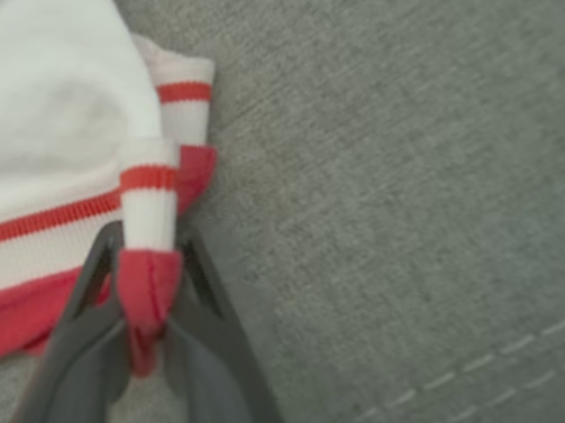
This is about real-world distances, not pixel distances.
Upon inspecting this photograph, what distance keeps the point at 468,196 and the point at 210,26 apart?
5.4 centimetres

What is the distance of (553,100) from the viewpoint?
0.095 metres

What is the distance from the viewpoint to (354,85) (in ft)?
0.327

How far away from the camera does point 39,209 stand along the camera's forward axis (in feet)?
0.335

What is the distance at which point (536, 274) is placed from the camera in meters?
0.094

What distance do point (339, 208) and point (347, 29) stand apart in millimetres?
31

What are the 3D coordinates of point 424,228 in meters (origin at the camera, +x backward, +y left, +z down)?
(-0.096, -0.021, 0.003)

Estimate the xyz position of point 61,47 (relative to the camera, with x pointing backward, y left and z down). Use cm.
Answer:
(-10.2, 4.3, -3.3)

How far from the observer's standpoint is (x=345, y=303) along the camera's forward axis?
96 mm

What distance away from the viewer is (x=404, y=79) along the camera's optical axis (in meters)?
0.099

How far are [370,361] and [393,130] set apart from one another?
0.037 metres

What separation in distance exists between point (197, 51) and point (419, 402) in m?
0.072

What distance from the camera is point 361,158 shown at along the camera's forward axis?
0.322 ft

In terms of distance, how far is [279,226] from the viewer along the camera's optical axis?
0.324 ft

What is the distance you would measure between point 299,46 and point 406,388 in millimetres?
60

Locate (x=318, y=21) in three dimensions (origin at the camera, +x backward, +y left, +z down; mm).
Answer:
(-103, -6, -34)

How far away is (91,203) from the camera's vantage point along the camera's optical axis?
0.102 m

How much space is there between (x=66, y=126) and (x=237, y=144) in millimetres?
33
